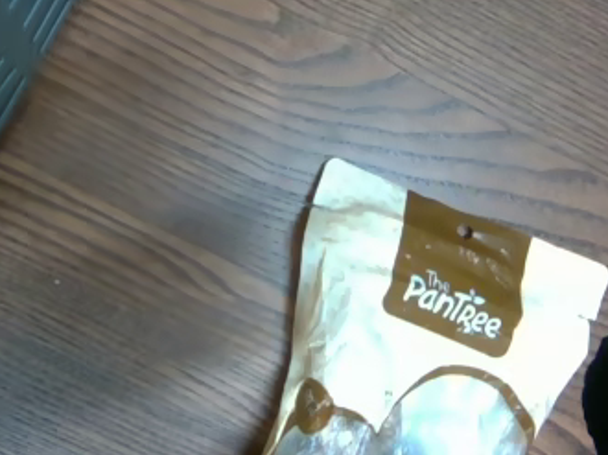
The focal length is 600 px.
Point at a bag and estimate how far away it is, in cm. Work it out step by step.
Position in the image: (457, 323)
Endpoints: (295, 323), (561, 389)
Span in the image = sqrt((561 - 295)**2 + (389 - 323)**2) = 274 px
Real span ~ 13.6 cm
Depth = focal length * real span / span in the image = 600 * 13.6 / 274 = 29.8 cm
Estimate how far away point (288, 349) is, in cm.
28.8
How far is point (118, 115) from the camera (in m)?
0.29
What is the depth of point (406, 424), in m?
0.27
